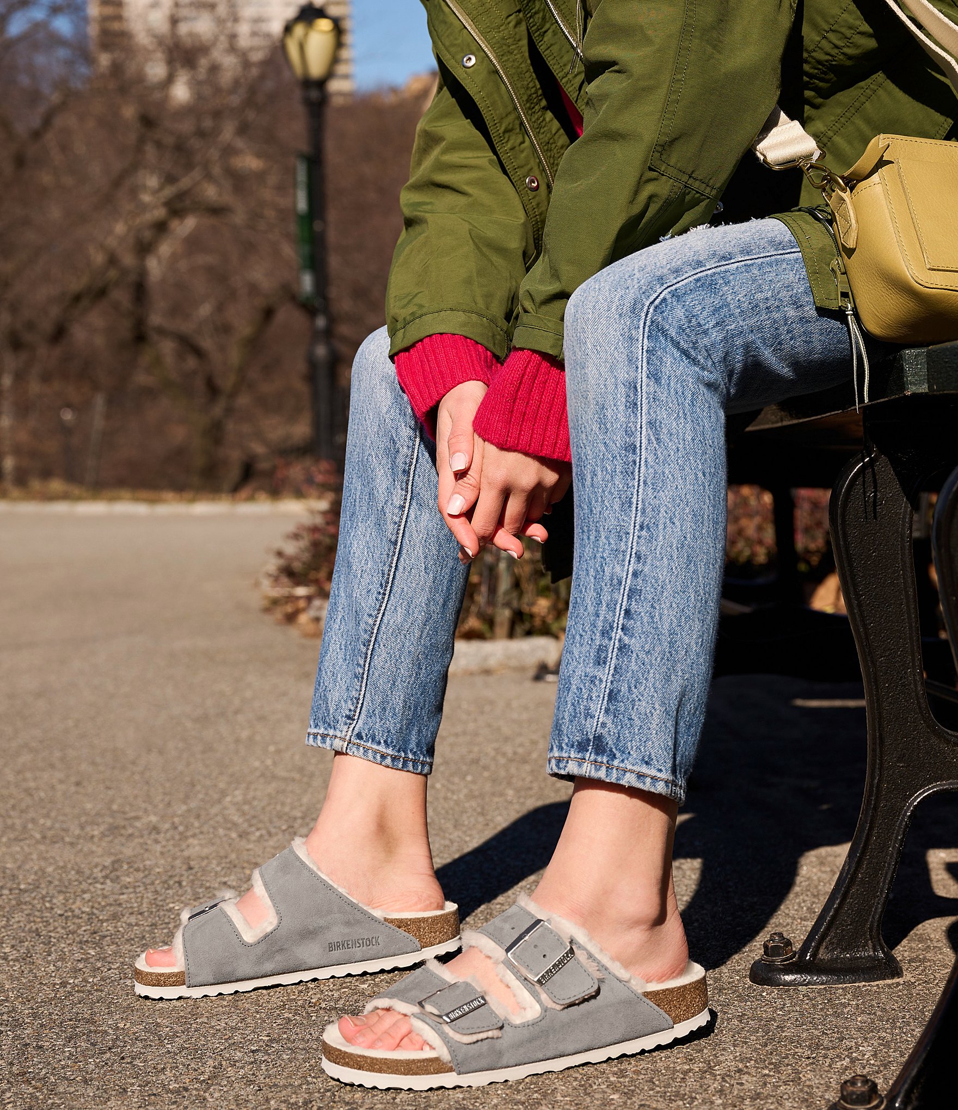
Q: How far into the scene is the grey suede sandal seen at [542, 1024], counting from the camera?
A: 1.14 metres.
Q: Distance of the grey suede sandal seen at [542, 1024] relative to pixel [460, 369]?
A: 0.47 metres.
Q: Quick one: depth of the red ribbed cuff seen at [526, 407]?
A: 1.23 metres.
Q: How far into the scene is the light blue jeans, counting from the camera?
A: 1.17 metres.
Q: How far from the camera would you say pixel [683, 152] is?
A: 1.21 metres.
